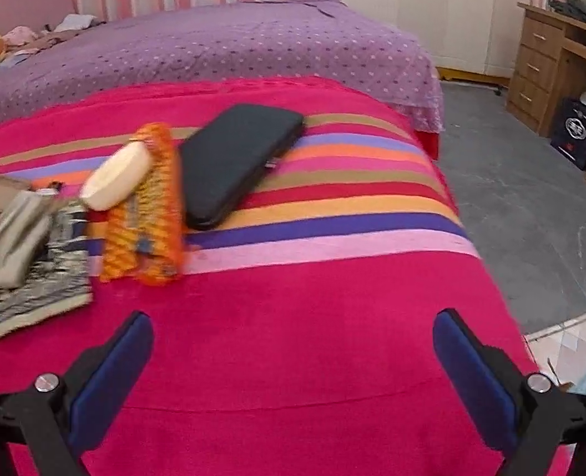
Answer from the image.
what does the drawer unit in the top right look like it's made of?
It looks like it's made of wood or a wood-finish board.

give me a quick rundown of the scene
It's a bedroom, with a bright pink surface with multicolored stripes in front of the gripper. A flat black case, an orange patterned item with a pale oval object on it, and some folded-looking cloth items sit toward the left and center. Behind that is a bed with a purple dotted cover, with wooden drawers and grey floor to the right.

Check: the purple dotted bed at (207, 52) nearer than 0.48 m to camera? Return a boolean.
false

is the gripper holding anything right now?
no, nothing between the fingers

